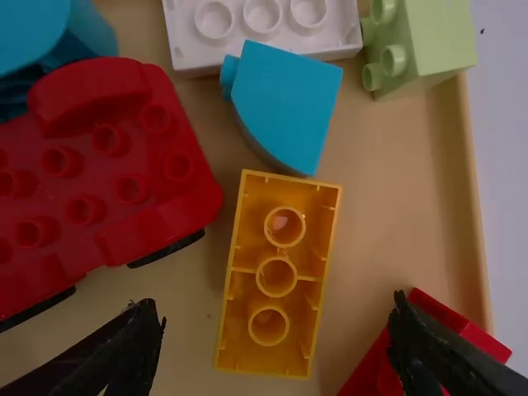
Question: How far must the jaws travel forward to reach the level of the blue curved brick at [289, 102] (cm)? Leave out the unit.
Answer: 2.8

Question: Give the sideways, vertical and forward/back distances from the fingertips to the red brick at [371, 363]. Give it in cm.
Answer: 3.9 to the right, 4.1 down, 1.6 forward

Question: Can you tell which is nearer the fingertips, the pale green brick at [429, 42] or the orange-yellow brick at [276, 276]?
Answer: orange-yellow brick

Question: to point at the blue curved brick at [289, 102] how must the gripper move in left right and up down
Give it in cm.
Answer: 0.5 to the right, 5.7 up

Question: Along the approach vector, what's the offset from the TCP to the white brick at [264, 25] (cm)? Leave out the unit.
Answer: 5.8

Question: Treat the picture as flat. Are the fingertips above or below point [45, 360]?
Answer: above

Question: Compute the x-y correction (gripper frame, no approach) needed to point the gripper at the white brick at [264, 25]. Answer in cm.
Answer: 0.3 to the left, 7.9 up

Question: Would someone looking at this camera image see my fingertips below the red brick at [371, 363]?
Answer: no

